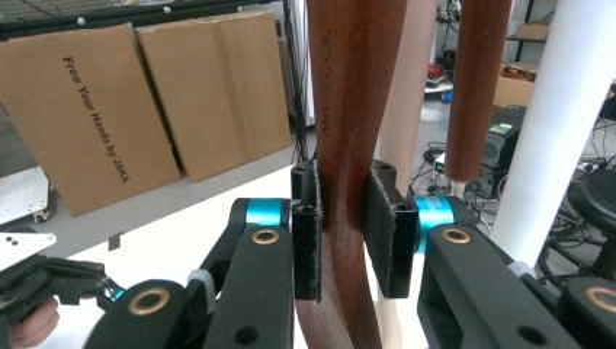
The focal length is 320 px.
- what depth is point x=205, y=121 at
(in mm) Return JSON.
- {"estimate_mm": 1864}
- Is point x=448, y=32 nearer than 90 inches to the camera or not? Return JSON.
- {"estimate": false}
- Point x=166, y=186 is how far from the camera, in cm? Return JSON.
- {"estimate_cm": 195.8}
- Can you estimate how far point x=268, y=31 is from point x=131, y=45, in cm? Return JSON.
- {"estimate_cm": 73.4}
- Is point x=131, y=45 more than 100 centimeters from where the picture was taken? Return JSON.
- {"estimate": true}
